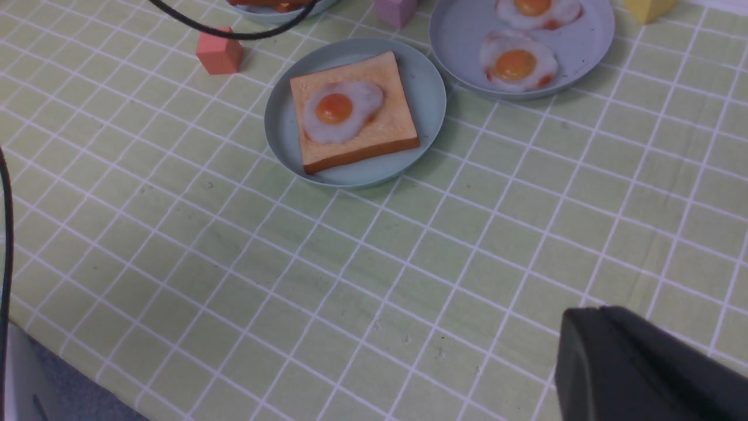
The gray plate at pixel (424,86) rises 1.6 cm from the work surface.
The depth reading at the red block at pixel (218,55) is 58.1 cm.
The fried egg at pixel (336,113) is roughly 7.6 cm across.
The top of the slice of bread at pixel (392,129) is 2.0 cm above the work surface.
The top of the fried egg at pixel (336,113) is 2.7 cm above the work surface.
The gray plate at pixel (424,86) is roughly 18.5 cm across.
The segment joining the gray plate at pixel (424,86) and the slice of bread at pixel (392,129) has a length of 7.1 cm.
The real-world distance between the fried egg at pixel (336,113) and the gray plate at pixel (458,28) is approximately 17.4 cm.
